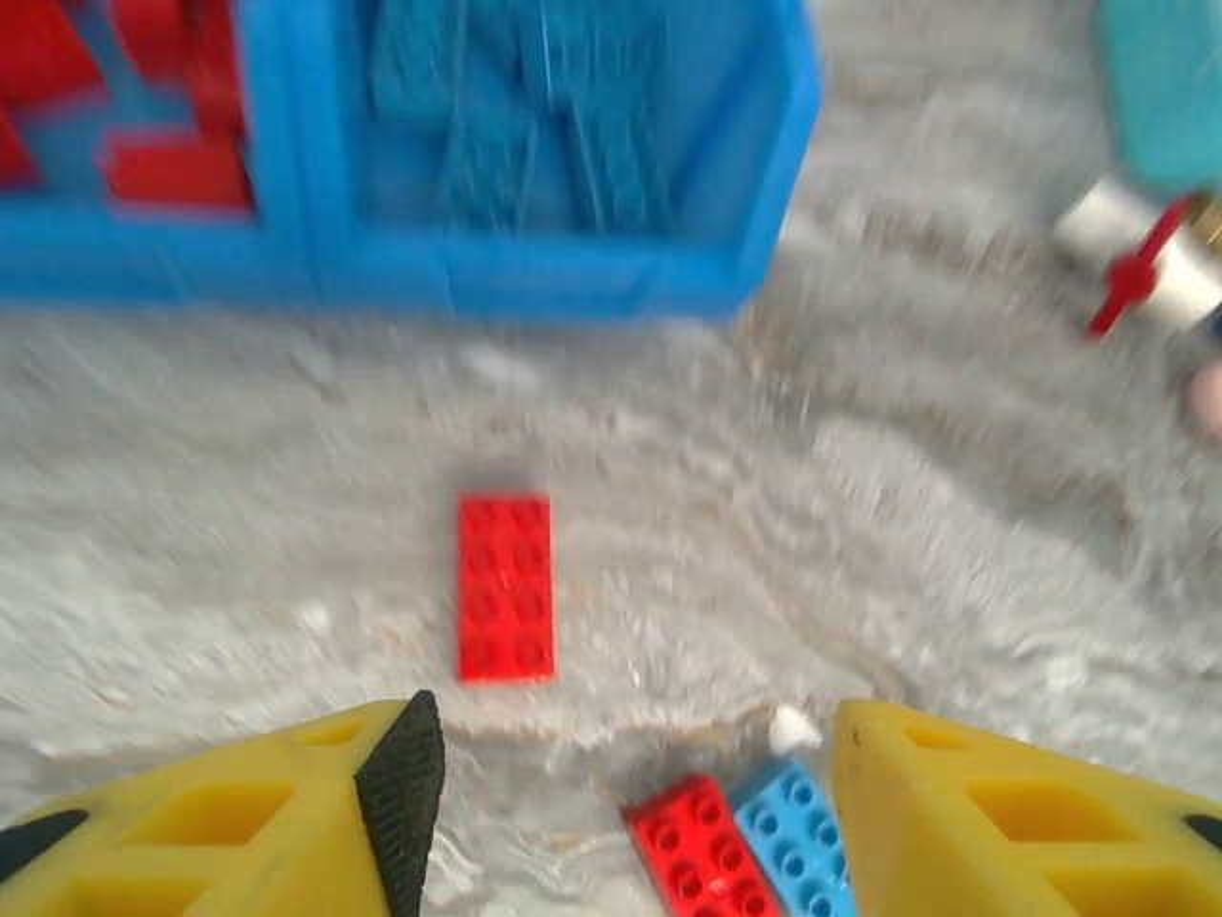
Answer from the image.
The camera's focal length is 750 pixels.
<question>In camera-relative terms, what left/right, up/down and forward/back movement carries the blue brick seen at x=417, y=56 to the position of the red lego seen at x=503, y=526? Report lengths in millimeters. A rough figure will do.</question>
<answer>Right 39mm, then down 183mm, then back 32mm</answer>
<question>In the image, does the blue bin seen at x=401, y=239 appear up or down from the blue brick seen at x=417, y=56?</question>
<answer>Down</answer>
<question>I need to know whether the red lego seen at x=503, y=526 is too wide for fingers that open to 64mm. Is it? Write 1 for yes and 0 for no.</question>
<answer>0</answer>
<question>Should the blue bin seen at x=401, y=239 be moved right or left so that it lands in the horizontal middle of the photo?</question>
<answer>Right</answer>
